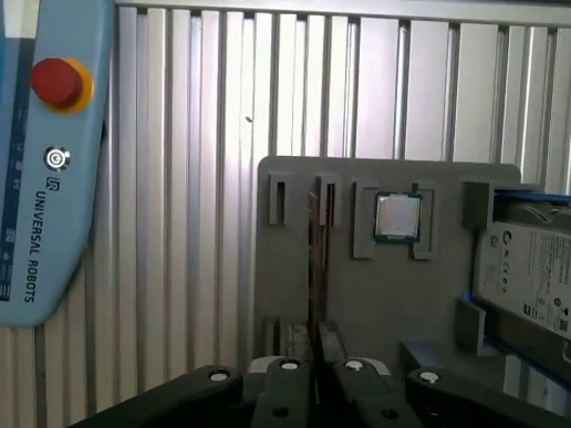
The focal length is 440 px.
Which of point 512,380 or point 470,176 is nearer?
point 470,176

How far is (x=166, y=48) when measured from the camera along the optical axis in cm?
32.5

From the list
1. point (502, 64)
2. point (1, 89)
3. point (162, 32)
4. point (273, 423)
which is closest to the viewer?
point (273, 423)

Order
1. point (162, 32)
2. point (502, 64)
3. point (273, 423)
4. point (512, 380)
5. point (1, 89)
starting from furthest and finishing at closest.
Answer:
point (512, 380) → point (502, 64) → point (162, 32) → point (1, 89) → point (273, 423)

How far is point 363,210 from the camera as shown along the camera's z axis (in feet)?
1.08

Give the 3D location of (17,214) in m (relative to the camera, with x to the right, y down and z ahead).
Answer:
(-0.187, 0.000, 0.299)

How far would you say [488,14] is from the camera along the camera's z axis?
33.8 cm

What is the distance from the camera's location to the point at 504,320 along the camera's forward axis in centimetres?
30.4

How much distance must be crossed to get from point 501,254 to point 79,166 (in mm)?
300

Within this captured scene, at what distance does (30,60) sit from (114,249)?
145 mm

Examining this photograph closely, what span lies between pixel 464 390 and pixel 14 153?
1.019 ft

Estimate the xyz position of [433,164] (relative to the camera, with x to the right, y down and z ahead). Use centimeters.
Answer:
(11.4, -3.8, 33.9)

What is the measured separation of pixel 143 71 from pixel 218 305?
188 mm

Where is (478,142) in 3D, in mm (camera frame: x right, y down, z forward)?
(153, -57, 346)

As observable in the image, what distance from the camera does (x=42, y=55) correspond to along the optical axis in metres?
0.29

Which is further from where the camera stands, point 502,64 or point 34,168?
point 502,64

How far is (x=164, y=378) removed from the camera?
13.32 inches

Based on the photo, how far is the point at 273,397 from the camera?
0.316 feet

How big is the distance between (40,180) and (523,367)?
40.5cm

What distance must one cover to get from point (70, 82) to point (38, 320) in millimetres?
167

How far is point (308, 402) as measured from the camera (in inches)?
3.76

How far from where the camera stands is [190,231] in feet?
1.11
